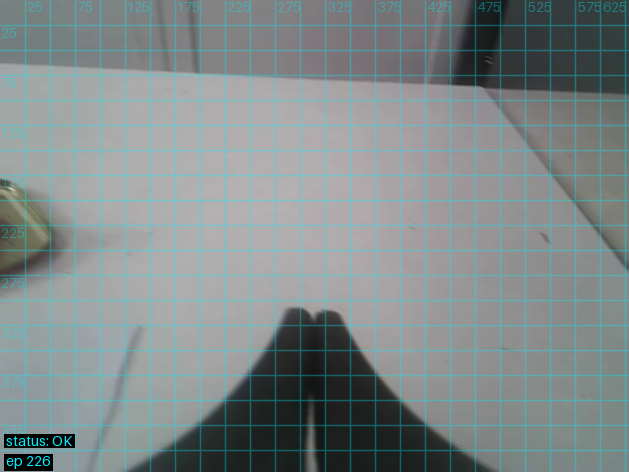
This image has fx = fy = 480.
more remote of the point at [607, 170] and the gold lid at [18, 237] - The point at [607, 170]
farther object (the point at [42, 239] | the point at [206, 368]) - The point at [42, 239]
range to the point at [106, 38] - 838 mm
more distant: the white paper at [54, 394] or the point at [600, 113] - The point at [600, 113]
